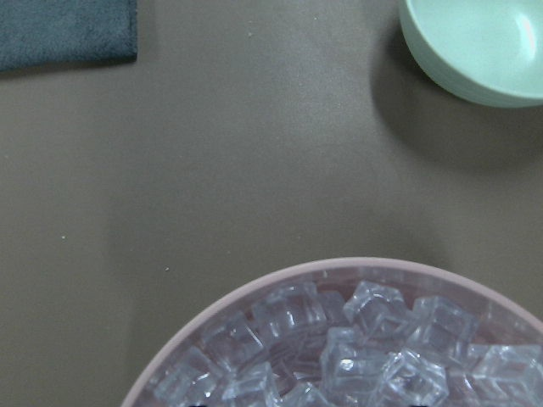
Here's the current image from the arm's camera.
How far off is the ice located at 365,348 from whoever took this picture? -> 17.5 cm.
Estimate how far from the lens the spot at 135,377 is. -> 23.6 cm.
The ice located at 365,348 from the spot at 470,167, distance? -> Looks like 14.4 cm.
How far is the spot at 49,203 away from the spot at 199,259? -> Estimated: 10.5 cm.
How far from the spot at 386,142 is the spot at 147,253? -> Approximately 16.9 cm.
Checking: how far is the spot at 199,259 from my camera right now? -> It's about 24.6 cm away.
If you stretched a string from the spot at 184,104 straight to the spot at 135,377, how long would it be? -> About 17.5 cm.
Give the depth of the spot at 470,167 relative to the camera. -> Depth: 25.1 cm.
